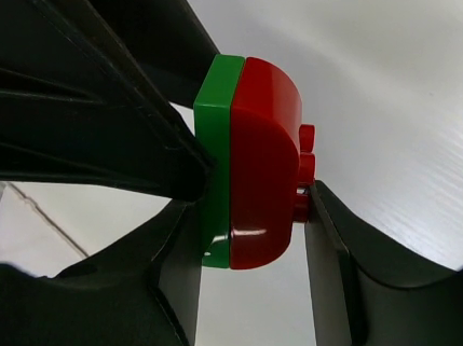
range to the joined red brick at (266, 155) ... 11.3 cm
